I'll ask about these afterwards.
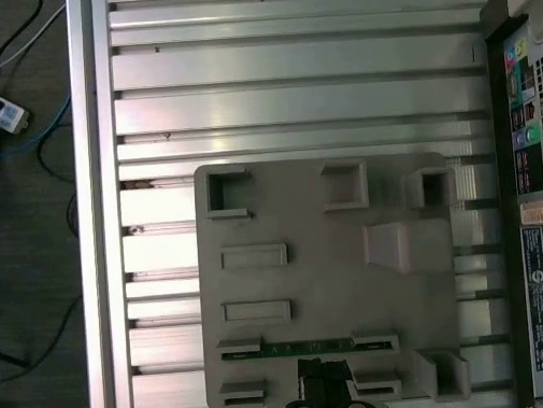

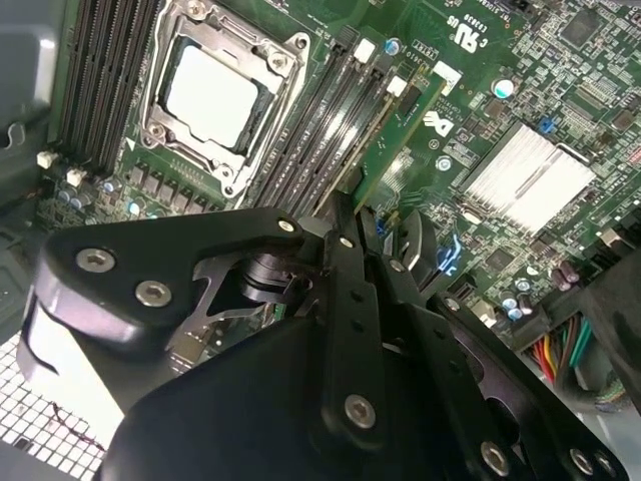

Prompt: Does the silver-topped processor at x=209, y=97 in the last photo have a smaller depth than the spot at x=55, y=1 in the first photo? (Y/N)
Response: Y

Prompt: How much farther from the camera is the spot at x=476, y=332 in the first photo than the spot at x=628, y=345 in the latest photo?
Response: 7.6 inches

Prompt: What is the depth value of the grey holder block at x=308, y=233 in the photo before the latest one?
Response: 14.2 inches

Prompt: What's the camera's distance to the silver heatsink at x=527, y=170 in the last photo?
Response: 7.4 inches

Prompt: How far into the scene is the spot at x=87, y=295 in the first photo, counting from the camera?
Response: 14.5 inches

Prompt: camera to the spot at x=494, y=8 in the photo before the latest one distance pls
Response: 13.3 inches

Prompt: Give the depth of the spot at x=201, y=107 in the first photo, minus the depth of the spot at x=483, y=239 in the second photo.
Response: 6.1 inches

